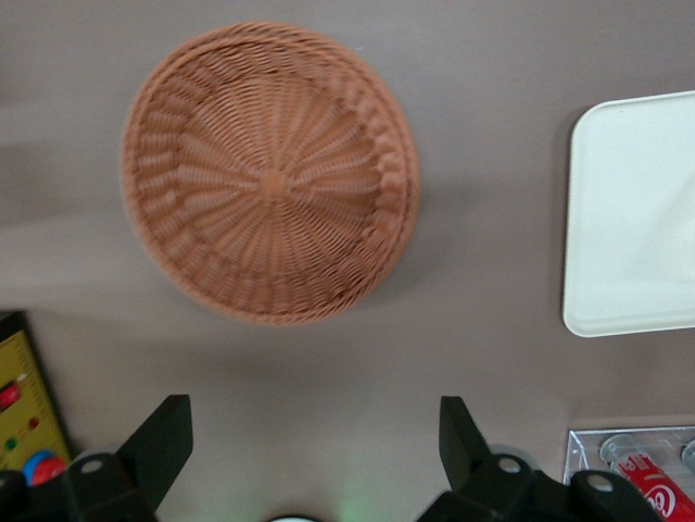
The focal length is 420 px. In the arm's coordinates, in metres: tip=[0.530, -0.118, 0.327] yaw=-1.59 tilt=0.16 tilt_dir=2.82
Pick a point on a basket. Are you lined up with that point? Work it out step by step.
Basket: at (269, 186)
Spot straight below the gripper: (350, 224)
Gap right in the picture ≈ -0.087 m
Gap up in the picture ≈ 0.041 m
Picture right, in the arm's axes = (cos(yaw), sin(yaw)) = (cos(-1.59), sin(-1.59)) = (-0.019, -1.000)
Picture up, in the arm's axes = (-sin(yaw), cos(yaw)) = (1.000, -0.019)
Move = gap right × picture right + gap up × picture up = -0.087 × (-0.019, -1.000) + 0.041 × (1.000, -0.019) = (0.043, 0.086) m
Goal = tip + move = (0.530, -0.118) + (0.043, 0.086) = (0.573, -0.032) m
Length of the move = √(0.043² + 0.086²) = 0.096 m
Lined up (within 0.02 m)? 0.096 ≥ 0.02, so no
